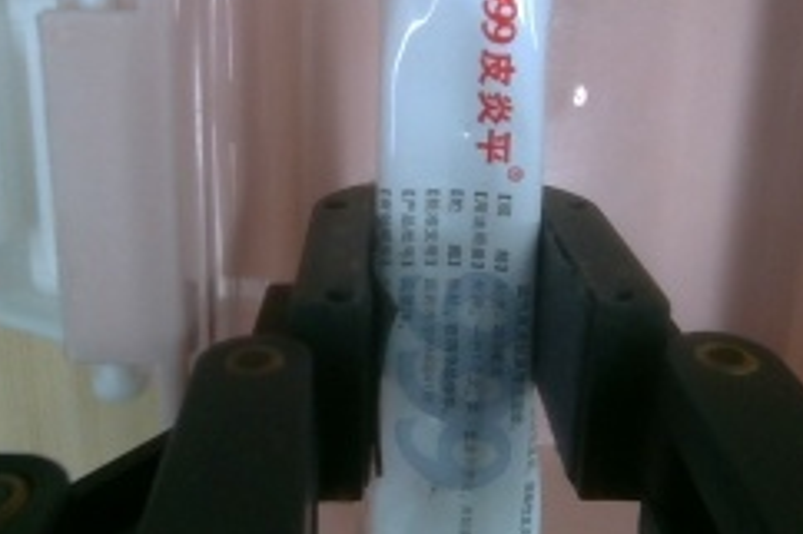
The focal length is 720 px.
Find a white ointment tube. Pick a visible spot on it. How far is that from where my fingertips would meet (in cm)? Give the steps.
Where the fingertips would meet: at (440, 251), depth ≈ 11.2 cm
White ointment tube: at (462, 296), depth ≈ 9.0 cm
Forward = object depth - fingertip depth = 9.0 - 11.2 = -2.2 cm
Right of the fingertips ≈ 0.1 cm
Down from the fingertips ≈ 0.4 cm
Total distance = √(forward² + right² + down²) = √((-2.2)² + 0.1² + 0.4²) = 2.2 cm
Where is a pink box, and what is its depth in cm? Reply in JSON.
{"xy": [711, 48], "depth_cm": 18.7}
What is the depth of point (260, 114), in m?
0.185
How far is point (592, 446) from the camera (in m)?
0.075
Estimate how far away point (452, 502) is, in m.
0.091
